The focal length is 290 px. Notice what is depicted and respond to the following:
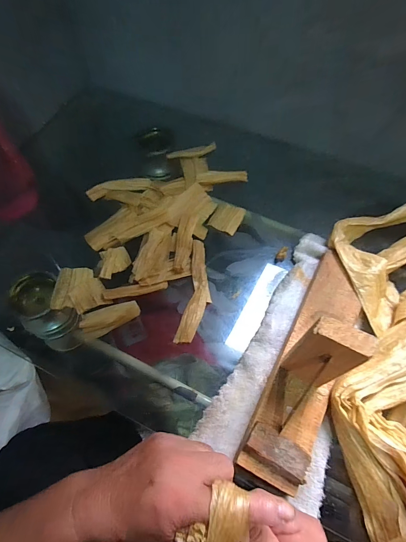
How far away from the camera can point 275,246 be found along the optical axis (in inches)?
16.73

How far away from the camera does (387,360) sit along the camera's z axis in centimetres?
29.8

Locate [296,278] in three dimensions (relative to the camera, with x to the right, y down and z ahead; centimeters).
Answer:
(11.5, 1.6, 39.1)

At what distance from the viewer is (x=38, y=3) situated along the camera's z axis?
1.550 ft

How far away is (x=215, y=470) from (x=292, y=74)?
0.50 meters

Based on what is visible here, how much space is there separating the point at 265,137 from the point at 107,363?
50.5 centimetres

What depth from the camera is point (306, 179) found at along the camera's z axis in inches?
21.53

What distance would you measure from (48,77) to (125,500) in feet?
2.05

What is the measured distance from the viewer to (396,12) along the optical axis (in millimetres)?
404

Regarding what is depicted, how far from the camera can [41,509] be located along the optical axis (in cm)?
18.8

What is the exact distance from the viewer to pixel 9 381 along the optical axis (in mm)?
387

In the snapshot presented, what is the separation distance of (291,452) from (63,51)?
67.0 centimetres

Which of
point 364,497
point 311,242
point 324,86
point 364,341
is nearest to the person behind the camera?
point 364,341

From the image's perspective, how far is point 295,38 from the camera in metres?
0.44

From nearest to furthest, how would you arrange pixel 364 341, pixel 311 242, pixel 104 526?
1. pixel 104 526
2. pixel 364 341
3. pixel 311 242

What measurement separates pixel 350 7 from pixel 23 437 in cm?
64.6

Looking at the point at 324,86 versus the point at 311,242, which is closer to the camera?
the point at 311,242

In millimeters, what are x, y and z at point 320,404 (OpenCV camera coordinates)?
(116, 139, 292)

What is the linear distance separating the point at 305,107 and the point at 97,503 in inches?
21.64

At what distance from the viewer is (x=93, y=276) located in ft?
1.23

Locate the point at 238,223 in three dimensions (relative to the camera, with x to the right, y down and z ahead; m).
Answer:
(0.046, -0.060, 0.441)

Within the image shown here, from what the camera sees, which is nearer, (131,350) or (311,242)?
(311,242)

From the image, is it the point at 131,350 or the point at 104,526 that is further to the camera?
the point at 131,350
